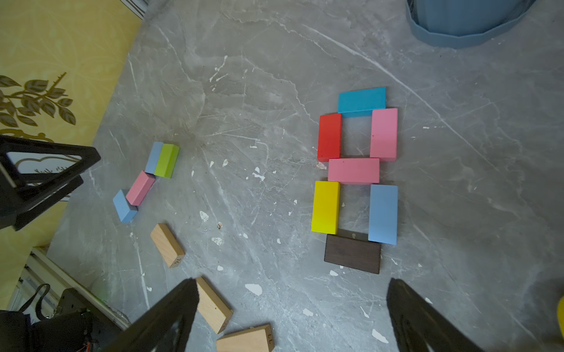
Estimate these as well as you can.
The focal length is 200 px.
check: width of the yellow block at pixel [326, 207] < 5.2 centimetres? yep
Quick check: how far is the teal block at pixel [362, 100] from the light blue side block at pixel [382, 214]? 13.8 centimetres
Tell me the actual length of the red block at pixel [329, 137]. 6.0 centimetres
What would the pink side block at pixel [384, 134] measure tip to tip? 6.2 centimetres
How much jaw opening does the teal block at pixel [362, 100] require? 3.2 centimetres
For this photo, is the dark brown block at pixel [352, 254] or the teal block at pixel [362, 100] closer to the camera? the dark brown block
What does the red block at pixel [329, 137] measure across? 3.0 centimetres
